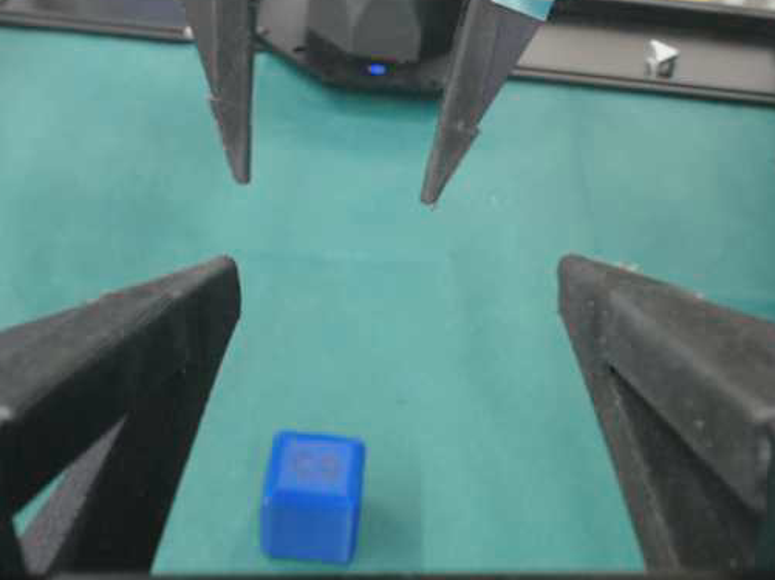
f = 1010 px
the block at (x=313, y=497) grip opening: 0.036 m.
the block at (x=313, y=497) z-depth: 0.374 m.
